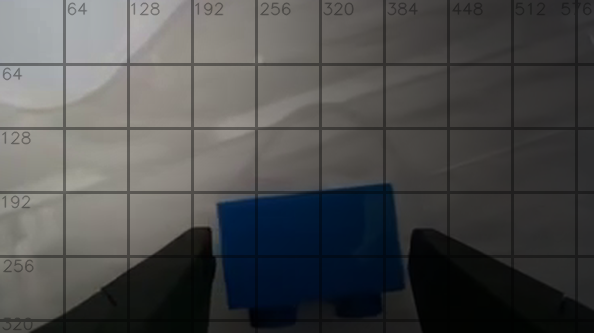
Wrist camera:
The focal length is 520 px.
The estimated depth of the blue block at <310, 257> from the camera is 4.0 inches.
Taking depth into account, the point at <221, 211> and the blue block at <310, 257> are 0.8 inches apart.
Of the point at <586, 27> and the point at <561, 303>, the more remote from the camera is the point at <586, 27>.
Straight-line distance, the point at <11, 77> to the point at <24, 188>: 1.1 inches.
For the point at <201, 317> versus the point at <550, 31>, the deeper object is the point at <550, 31>.
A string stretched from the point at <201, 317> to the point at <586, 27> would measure 4.5 inches.
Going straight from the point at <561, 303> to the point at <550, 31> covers 3.2 inches.
